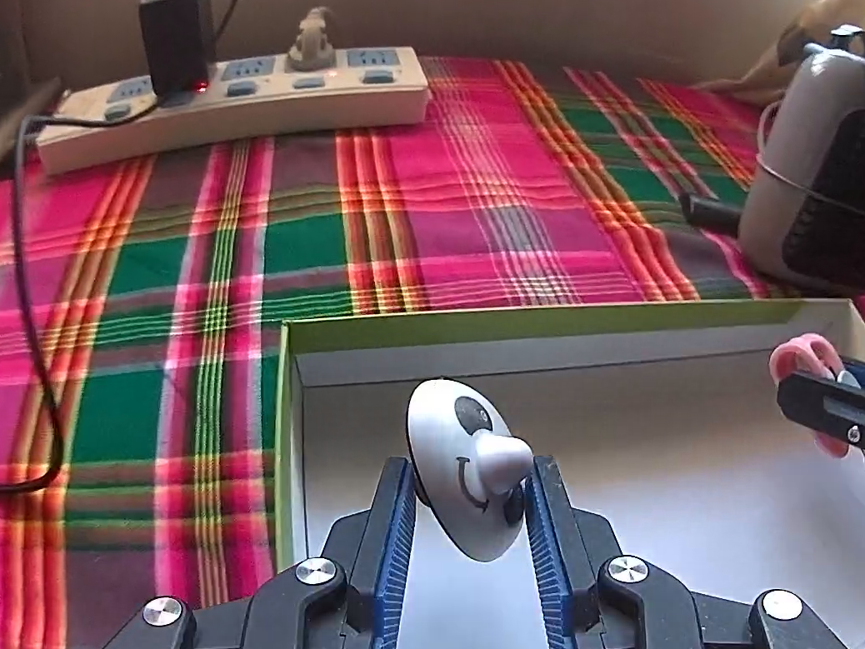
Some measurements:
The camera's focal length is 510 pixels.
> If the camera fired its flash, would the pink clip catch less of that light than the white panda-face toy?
yes
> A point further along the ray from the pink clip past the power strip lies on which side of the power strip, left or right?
left
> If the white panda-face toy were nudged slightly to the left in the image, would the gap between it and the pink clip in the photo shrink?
no
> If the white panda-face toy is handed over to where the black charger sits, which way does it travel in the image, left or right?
left
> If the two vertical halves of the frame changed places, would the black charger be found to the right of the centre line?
yes
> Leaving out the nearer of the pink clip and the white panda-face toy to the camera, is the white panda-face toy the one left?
no
